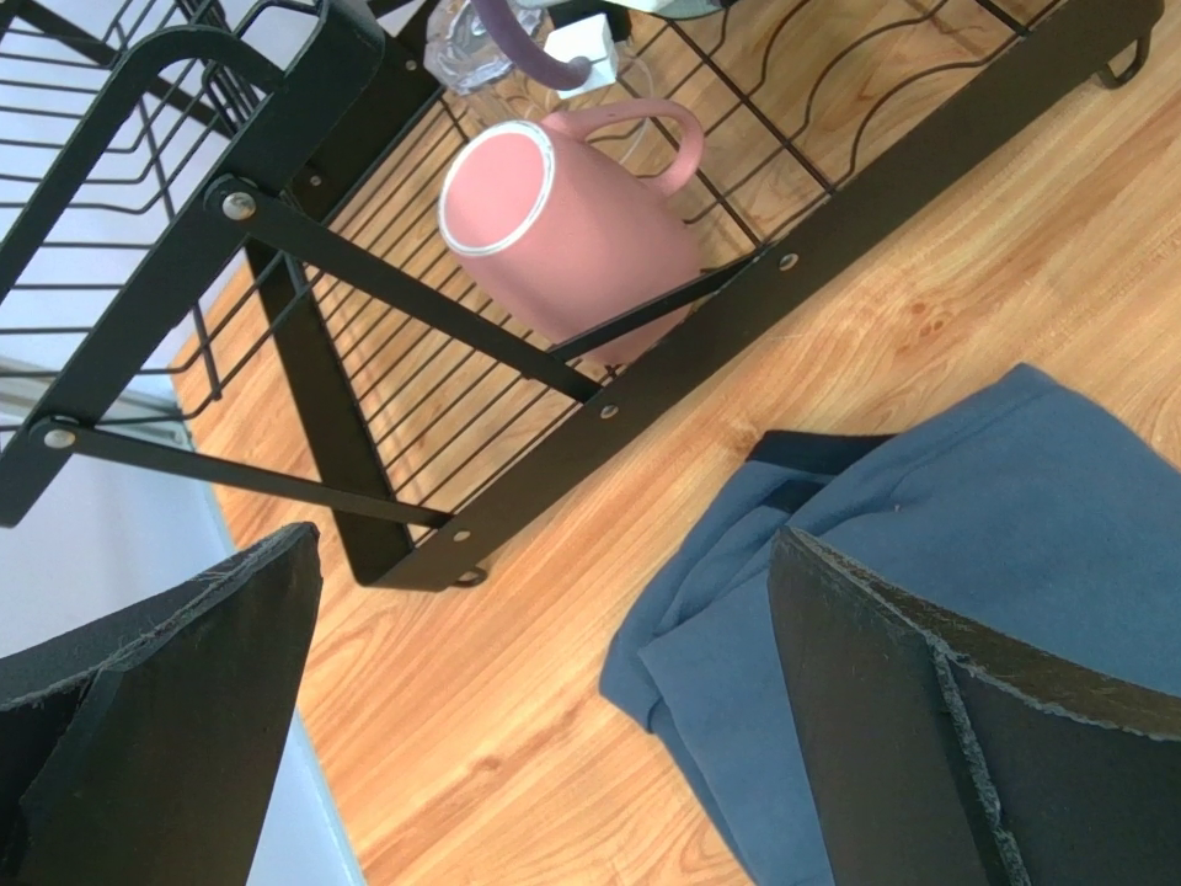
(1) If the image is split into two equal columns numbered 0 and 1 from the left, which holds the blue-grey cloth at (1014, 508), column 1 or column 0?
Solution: Column 1.
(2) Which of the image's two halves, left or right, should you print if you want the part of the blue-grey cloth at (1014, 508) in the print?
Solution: Right.
